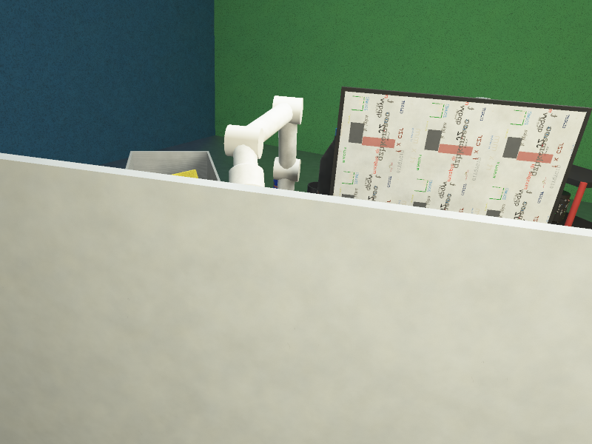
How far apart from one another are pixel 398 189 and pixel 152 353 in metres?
0.624

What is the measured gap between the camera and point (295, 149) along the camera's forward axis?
111.1 cm

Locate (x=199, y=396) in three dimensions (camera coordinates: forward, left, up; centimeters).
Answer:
(52.7, 12.7, -22.9)

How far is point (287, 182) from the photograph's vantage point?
1163mm

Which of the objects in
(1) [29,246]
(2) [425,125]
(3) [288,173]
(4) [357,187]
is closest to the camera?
(1) [29,246]

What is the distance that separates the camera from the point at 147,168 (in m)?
1.388

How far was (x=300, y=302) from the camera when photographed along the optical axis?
442 millimetres

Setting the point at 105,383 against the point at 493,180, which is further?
the point at 493,180

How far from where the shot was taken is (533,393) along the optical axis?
0.432m

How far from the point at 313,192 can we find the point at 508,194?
0.550 m

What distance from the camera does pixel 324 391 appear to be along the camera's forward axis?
1.591 feet

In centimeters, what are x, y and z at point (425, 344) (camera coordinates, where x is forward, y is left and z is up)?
(43.3, -14.0, -13.2)

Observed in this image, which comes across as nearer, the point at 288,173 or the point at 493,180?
the point at 493,180

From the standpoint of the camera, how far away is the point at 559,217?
1.317m

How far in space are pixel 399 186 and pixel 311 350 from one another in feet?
1.785

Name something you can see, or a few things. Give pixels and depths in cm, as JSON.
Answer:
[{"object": "monitor", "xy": [455, 152], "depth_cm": 86.4}]

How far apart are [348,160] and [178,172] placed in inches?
29.59

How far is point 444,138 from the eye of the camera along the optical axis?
856 millimetres
